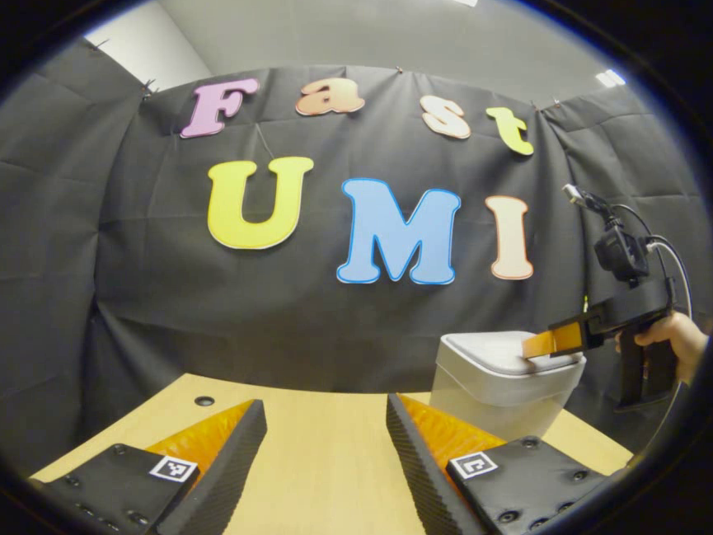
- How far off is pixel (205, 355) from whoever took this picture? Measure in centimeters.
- 68.7 cm.
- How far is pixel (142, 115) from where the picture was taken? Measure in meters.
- 0.705 m.
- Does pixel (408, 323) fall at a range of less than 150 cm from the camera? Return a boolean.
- True
